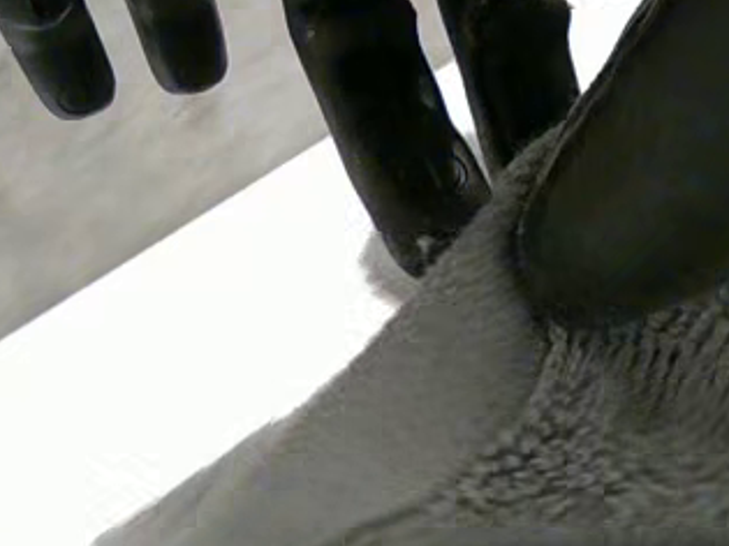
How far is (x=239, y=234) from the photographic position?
61.3 cm

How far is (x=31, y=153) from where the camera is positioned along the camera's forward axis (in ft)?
2.162

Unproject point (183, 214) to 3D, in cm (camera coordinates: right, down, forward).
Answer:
(-13.6, -4.4, 71.7)

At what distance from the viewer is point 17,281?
656mm

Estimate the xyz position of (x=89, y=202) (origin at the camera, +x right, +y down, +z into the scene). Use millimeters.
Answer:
(-195, -49, 680)

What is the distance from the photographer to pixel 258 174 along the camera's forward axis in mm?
750

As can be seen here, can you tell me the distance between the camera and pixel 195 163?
72.2 cm

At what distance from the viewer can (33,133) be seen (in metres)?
0.660

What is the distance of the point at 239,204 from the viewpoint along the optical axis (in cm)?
69.3

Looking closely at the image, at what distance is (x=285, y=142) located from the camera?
76.3 cm

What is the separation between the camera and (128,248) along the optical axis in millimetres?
695
